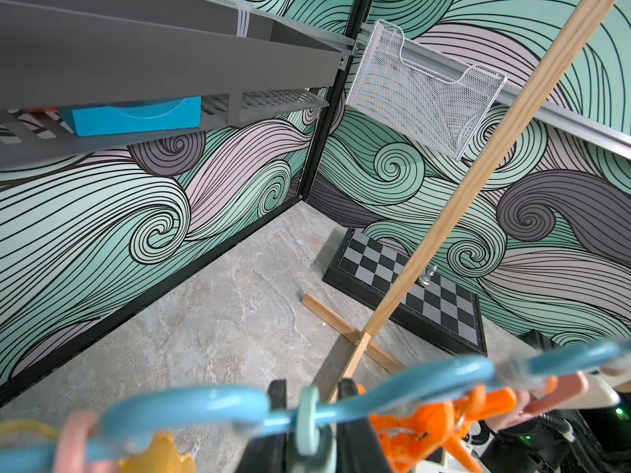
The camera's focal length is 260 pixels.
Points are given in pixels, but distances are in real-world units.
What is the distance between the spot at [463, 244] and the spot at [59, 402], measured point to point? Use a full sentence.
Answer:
The straight-line distance between the spot at [463, 244] and the spot at [59, 402] is 836 mm.
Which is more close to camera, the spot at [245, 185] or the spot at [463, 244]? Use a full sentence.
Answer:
Comparing the spot at [245, 185] with the spot at [463, 244], the nearer to the camera is the spot at [245, 185].
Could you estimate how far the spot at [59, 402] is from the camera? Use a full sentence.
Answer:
In camera coordinates, the spot at [59, 402] has a depth of 312 mm.
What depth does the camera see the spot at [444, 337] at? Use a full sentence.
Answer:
Relative to the camera, the spot at [444, 337] sits at a depth of 553 mm.
